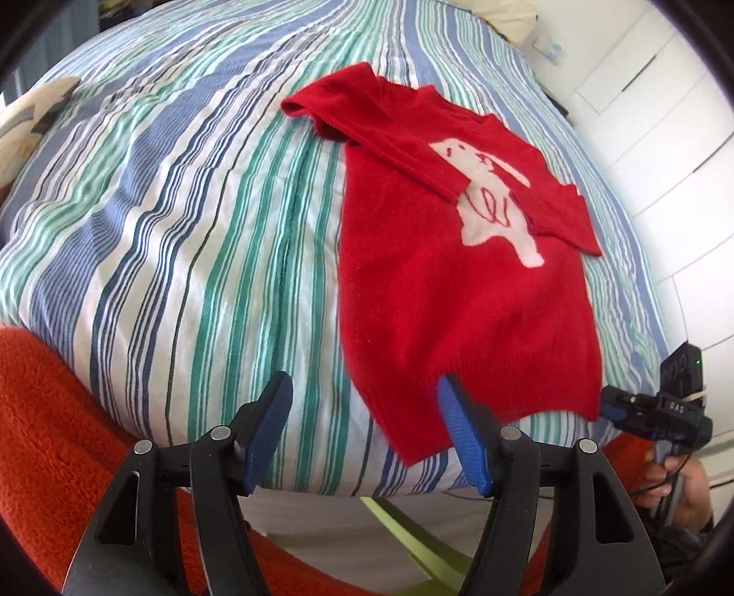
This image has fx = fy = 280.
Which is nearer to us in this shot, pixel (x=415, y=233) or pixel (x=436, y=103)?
Pixel (x=415, y=233).
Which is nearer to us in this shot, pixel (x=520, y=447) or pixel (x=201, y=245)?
Pixel (x=520, y=447).
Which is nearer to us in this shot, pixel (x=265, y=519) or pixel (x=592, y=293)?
Pixel (x=592, y=293).
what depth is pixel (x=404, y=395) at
0.168m.
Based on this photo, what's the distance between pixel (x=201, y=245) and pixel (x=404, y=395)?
0.167m.
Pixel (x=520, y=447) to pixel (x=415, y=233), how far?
0.191m.
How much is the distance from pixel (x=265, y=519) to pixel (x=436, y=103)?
1.020m.
